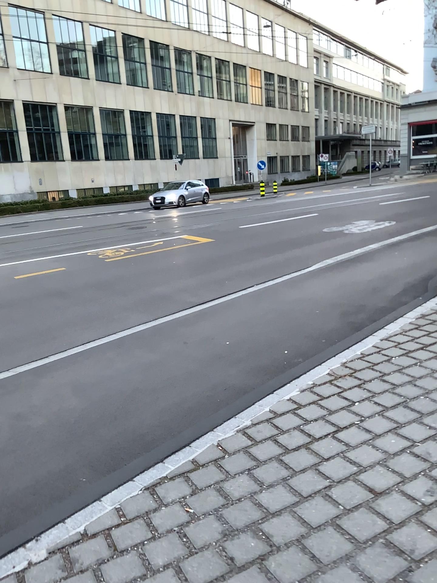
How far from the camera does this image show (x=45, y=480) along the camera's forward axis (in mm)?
2766

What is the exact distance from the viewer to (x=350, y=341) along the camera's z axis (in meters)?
4.41

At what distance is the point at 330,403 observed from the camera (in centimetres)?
331

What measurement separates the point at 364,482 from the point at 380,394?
1018mm

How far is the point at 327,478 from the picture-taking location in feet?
8.16

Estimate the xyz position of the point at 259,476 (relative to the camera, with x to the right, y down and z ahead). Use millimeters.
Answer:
(225, 1024, 2592)

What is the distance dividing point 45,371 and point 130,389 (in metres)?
1.13

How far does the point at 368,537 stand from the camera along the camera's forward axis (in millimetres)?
2059

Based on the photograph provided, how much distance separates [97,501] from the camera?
8.34 feet

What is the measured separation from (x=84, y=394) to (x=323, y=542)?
2.41m

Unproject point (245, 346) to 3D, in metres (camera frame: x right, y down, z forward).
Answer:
(0.27, 0.58, 4.57)

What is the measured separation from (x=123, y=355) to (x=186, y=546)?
8.94 ft

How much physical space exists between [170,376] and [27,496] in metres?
1.63

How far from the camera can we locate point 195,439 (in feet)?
10.00

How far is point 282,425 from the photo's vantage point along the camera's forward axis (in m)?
3.09

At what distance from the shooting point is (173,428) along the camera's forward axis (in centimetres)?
321

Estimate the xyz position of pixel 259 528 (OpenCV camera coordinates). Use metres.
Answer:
(0.19, 1.11, 2.20)

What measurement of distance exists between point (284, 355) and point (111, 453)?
1844 millimetres
